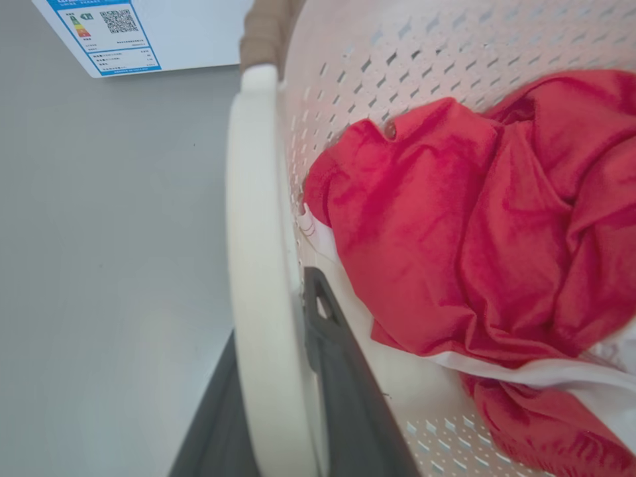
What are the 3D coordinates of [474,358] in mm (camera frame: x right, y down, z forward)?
(91, 71, 193)

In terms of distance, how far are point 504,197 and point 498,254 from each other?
3.3 centimetres

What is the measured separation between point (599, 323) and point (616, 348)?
14 mm

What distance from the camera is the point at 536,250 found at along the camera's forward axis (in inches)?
7.35

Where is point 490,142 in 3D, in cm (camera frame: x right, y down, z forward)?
(9.9, -5.5, 19.5)

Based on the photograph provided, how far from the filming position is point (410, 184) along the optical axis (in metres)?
0.20

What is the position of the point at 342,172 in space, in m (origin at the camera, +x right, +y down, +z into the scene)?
(0.014, -0.039, 0.194)

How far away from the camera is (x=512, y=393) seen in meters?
0.17

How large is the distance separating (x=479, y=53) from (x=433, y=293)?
0.13 meters

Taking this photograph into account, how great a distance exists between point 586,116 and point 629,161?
0.03 meters

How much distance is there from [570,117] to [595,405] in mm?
149

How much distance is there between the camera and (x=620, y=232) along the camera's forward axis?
0.17 m

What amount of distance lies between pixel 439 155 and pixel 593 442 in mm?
166

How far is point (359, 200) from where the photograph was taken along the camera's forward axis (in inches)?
7.98

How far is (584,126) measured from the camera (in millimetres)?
180

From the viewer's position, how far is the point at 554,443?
0.16 metres

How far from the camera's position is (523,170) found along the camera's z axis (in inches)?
7.40

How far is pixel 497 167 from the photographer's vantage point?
191 mm
